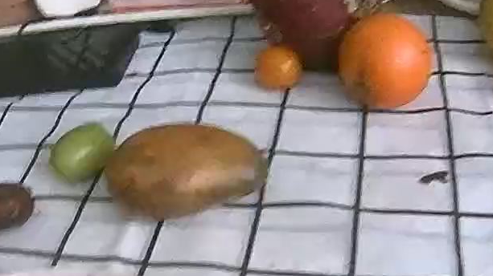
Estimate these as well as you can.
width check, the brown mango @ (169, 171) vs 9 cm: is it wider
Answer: no
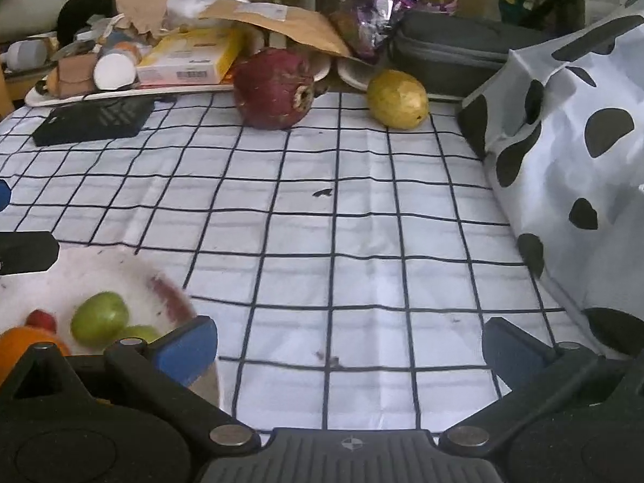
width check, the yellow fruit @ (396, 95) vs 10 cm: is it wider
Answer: no
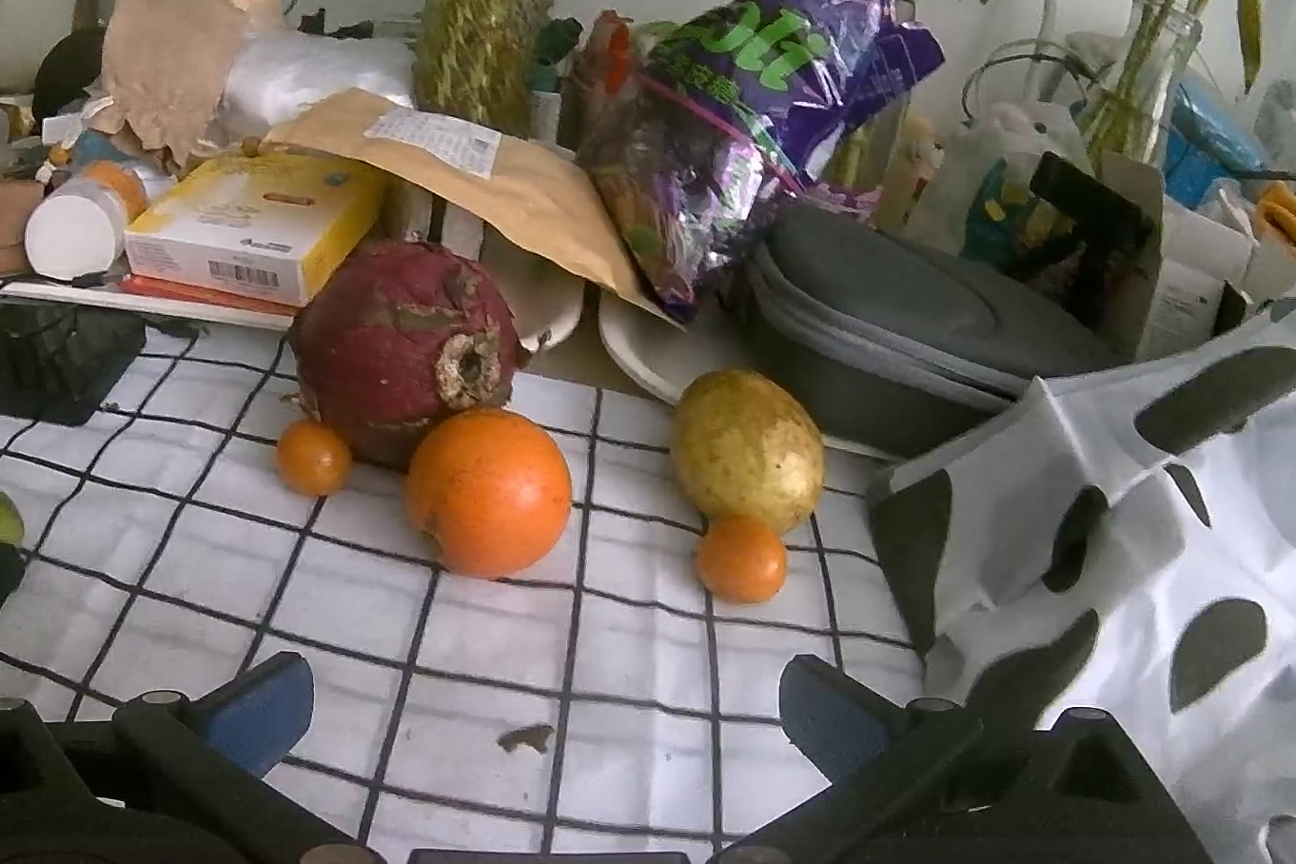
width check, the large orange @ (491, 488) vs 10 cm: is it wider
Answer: no
